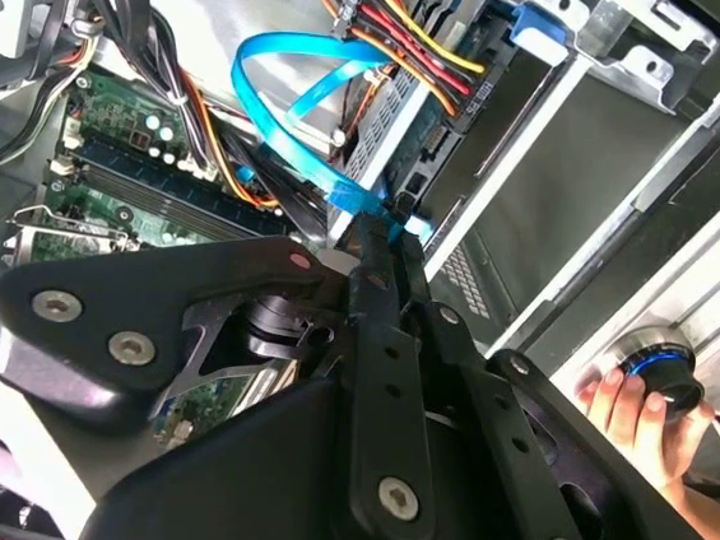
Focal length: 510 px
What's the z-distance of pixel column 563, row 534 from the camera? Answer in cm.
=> About 6.9 cm.
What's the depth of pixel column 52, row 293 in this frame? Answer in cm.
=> About 7.1 cm.
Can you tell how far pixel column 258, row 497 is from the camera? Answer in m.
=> About 0.061 m.
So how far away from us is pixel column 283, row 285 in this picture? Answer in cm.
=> About 10.3 cm.
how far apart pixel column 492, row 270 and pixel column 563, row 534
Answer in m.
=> About 0.215 m.
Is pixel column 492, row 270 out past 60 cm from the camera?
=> No.
